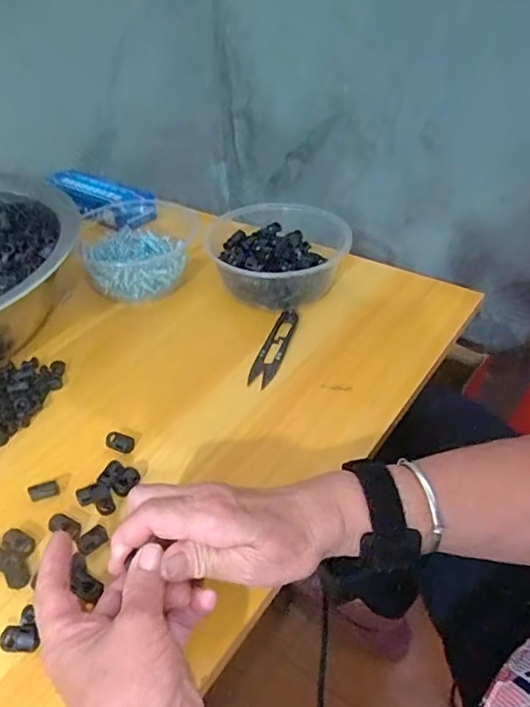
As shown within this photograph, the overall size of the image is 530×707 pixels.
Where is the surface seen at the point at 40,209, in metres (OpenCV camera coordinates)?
(-0.223, -0.142, 0.563)

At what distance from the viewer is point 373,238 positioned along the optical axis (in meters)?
1.11

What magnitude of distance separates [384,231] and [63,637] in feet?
3.23

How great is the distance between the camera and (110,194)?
704 mm

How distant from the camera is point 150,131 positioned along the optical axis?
42.95 inches

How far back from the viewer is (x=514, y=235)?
3.242 ft

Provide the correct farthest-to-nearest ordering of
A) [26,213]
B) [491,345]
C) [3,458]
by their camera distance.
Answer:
1. [491,345]
2. [26,213]
3. [3,458]

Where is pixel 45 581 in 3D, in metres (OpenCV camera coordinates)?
(-0.119, 0.124, 0.291)

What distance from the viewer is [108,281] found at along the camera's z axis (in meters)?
0.55

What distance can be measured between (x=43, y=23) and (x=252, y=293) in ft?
2.19

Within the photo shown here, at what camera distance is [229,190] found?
3.913 feet

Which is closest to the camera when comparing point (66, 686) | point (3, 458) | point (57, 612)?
point (66, 686)

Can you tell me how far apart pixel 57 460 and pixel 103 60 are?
2.588 ft

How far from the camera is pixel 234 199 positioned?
121.2 cm

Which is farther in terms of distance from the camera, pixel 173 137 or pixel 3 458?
pixel 173 137

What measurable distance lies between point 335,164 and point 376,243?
15.9cm

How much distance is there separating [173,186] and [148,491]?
1000mm

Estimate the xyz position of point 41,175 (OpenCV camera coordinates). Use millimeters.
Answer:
(-453, -359, 1161)

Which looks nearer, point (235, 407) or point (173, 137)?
point (235, 407)

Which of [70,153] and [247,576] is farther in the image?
[70,153]

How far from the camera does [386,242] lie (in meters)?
1.12

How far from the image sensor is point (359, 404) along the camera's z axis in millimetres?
459

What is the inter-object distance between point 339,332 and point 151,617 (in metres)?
0.35
